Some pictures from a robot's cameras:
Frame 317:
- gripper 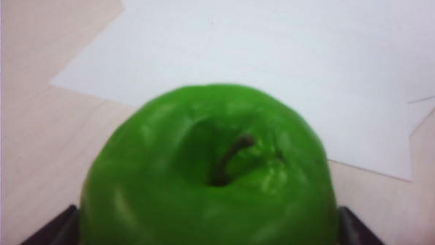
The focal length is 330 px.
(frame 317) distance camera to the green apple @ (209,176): 96 mm
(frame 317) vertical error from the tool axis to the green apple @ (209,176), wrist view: 8 mm up
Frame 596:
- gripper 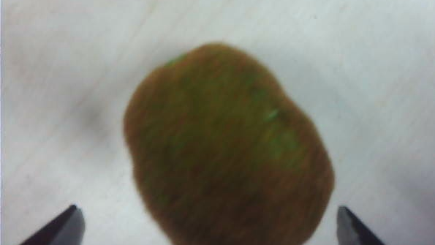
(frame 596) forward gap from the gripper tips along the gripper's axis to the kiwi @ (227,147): 15 mm
